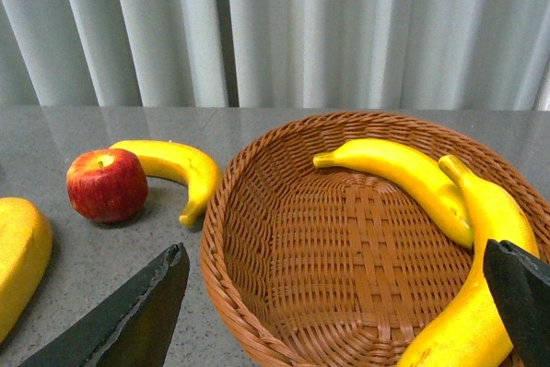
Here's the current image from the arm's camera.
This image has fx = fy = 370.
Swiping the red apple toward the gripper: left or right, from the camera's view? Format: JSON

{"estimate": "right"}

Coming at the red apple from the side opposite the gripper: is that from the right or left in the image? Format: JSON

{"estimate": "left"}

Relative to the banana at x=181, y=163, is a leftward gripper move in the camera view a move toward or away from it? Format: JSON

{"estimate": "toward"}

